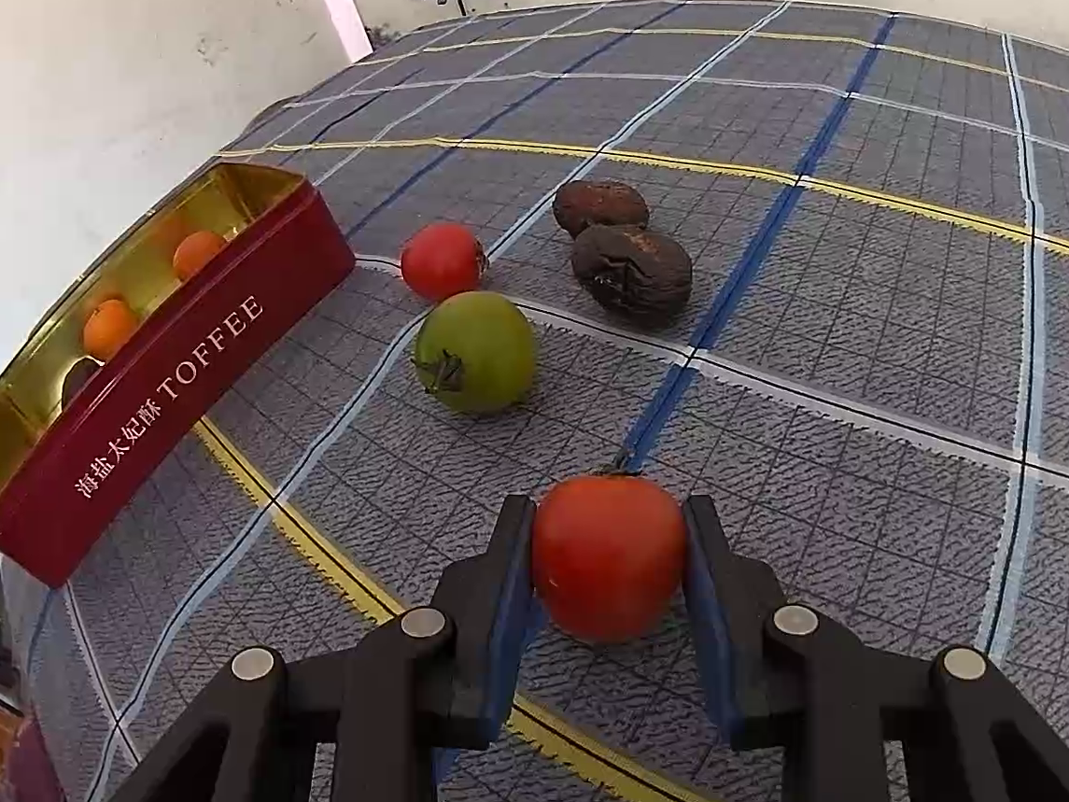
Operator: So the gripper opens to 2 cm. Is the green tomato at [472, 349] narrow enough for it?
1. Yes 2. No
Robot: 2. No
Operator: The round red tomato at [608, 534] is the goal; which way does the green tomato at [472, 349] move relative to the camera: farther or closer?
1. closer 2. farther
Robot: 1. closer
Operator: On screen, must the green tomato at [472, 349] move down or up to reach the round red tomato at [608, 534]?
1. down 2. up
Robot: 1. down
